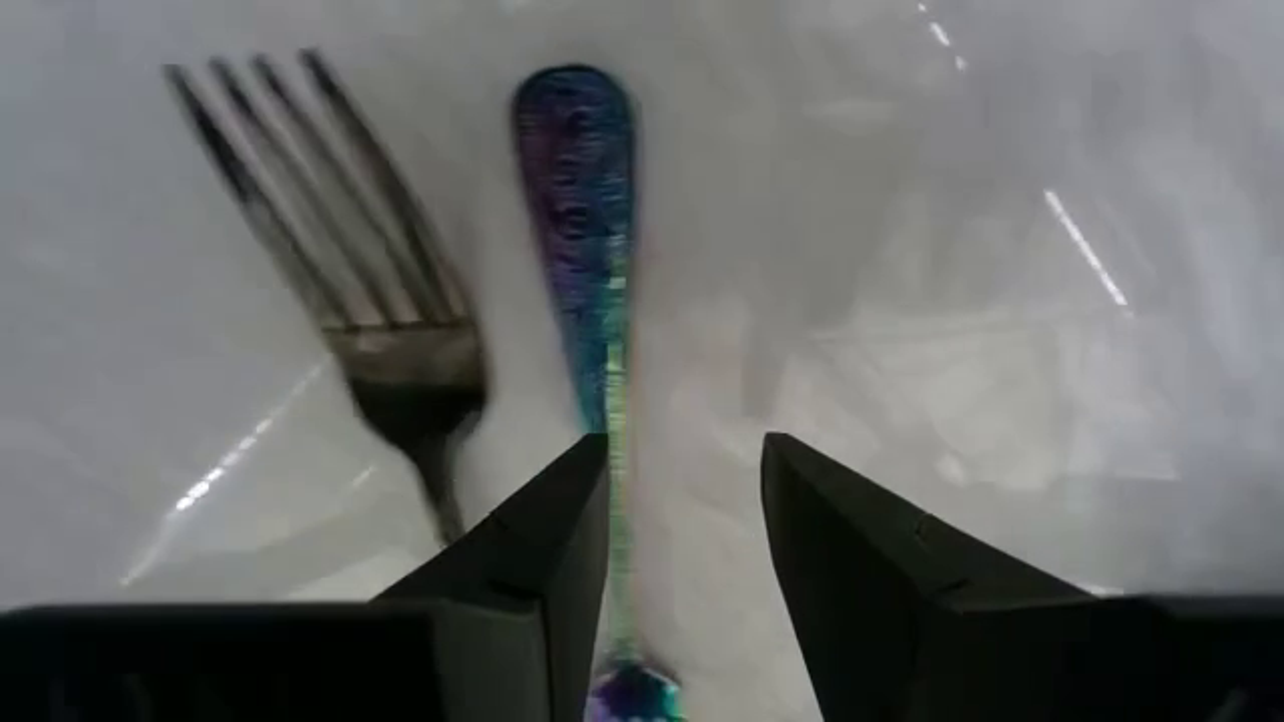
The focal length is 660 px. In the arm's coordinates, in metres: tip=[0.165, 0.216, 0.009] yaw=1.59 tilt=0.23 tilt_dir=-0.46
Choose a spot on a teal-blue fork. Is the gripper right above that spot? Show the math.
Teal-blue fork: pixel (584, 239)
Spot straight below the gripper: (704, 425)
Gap right in the picture ≈ -0.019 m
Gap up in the picture ≈ 0.036 m
Picture right, in the arm's axes = (cos(yaw), sin(yaw)) = (cos(1.59), sin(1.59)) = (-0.019, 1.000)
Picture up, in the arm's axes = (-sin(yaw), cos(yaw)) = (-1.000, -0.019)
Move = gap right × picture right + gap up × picture up = -0.019 × (-0.019, 1.000) + 0.036 × (-1.000, -0.019) = (-0.036, -0.020) m
Target = tip + move = (0.165, 0.216) + (-0.036, -0.020) = (0.129, 0.196) m
Distance to move = √((-0.036)² + (-0.020)²) = 0.041 m
Lined up (within 0.02 m)? 0.041 ≥ 0.02, so no
